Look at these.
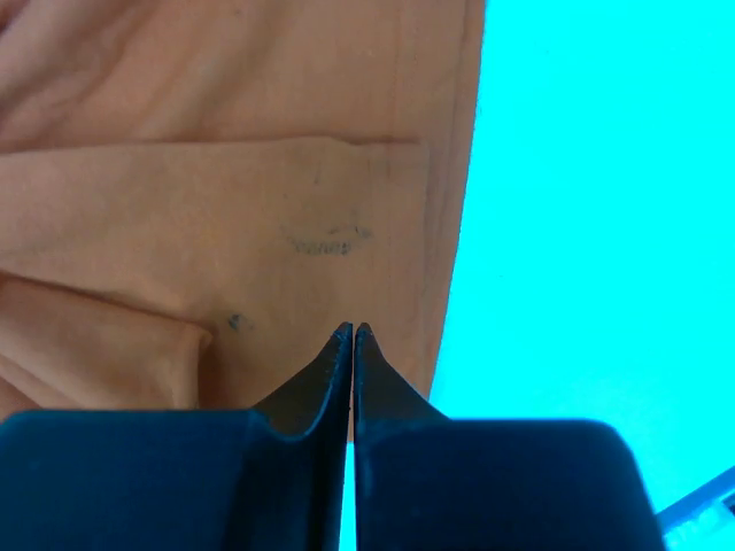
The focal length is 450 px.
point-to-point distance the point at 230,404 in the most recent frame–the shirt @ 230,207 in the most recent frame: 8.0 cm
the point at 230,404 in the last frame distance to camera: 18.0 cm
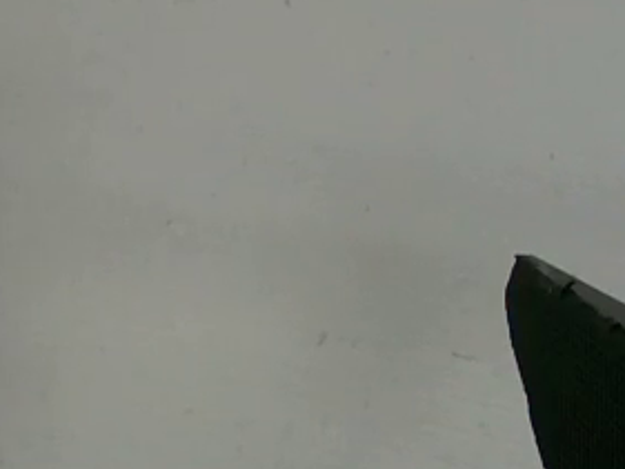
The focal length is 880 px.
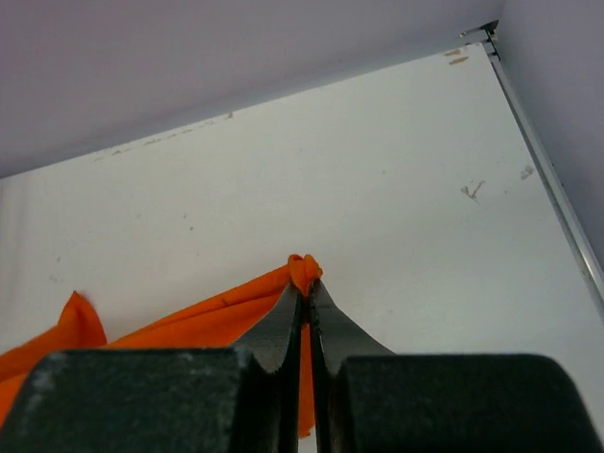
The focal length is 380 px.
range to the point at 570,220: 50.9 cm
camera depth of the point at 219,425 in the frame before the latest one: 40.7 cm
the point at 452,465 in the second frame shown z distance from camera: 37.9 cm
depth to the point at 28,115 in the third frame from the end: 14.4 cm
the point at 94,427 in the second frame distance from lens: 42.1 cm
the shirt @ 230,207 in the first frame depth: 15.7 cm
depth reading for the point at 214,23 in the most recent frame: 55.1 cm
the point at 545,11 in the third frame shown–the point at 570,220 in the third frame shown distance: 29.5 cm
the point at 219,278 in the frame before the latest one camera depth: 42.9 cm
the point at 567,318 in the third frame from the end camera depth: 19.7 cm
